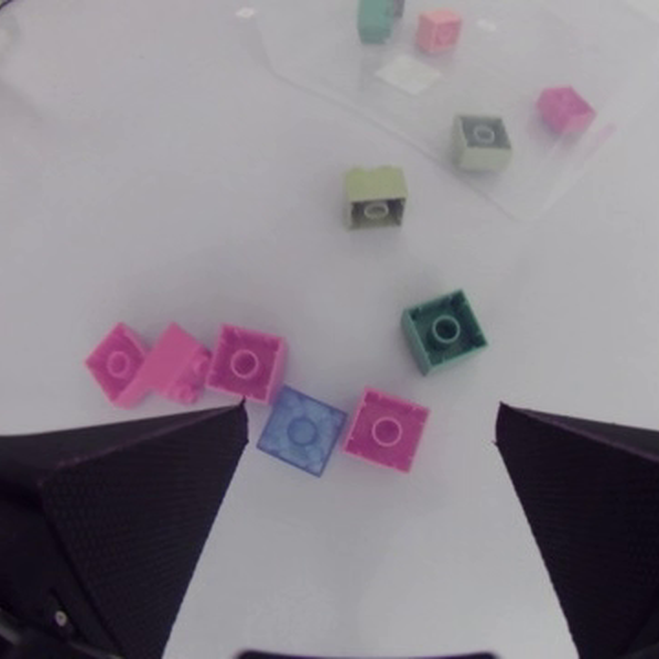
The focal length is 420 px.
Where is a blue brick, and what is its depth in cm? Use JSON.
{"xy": [306, 423], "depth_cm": 17.7}
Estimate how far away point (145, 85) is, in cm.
27.5
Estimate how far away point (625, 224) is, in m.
0.249
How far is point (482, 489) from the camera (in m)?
0.189
